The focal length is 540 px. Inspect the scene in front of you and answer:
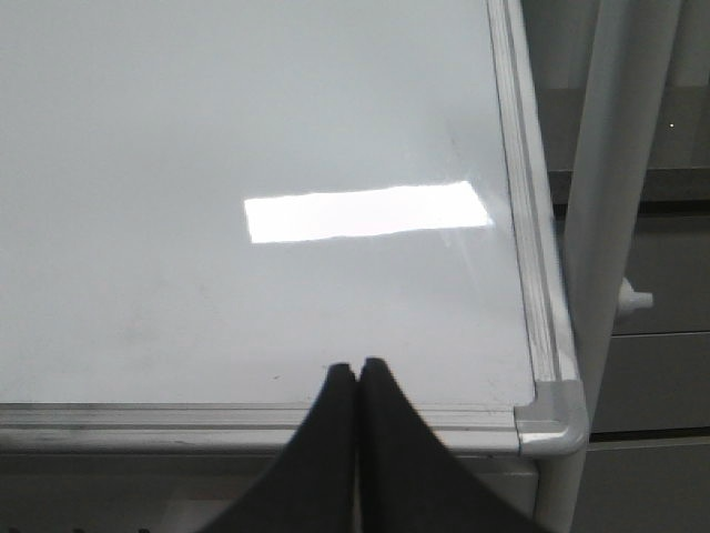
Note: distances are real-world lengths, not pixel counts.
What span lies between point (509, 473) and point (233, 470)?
0.480ft

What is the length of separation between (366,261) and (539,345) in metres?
0.091

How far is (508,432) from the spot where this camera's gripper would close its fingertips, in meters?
0.143

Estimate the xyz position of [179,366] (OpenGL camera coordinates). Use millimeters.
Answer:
(-83, -52, -252)

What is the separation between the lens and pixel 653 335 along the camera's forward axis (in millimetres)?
752

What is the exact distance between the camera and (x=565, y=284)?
0.261 m

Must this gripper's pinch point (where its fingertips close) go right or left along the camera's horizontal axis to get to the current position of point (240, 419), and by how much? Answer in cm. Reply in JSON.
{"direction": "left", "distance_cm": 5.3}

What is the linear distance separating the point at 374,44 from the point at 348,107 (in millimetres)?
44

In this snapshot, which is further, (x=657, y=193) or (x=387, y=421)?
(x=657, y=193)

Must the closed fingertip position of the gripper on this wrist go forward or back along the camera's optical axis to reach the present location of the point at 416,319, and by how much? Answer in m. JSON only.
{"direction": "forward", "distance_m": 0.144}

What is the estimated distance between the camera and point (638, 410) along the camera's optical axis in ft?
2.686

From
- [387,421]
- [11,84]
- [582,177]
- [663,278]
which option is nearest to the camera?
[387,421]

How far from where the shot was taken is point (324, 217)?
11.15 inches

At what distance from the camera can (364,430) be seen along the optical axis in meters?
0.091

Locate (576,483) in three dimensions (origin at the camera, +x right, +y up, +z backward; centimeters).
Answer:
(11.4, -12.0, -28.8)

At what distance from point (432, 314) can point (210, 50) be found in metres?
0.198

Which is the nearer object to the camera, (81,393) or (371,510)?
(371,510)

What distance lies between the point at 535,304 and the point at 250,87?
0.637 ft

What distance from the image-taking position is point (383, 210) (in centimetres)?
28.5

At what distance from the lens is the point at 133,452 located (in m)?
0.238

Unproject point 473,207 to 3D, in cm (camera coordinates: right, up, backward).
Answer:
(6.0, 2.5, -28.4)

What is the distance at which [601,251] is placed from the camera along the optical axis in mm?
238

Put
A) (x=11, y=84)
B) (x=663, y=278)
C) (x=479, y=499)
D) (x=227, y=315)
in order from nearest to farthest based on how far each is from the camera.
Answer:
1. (x=479, y=499)
2. (x=227, y=315)
3. (x=11, y=84)
4. (x=663, y=278)

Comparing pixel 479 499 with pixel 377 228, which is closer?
pixel 479 499

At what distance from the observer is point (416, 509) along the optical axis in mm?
65

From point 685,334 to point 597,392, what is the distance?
584 millimetres

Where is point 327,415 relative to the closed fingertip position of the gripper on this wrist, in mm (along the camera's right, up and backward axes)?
(-6, 5, 28)
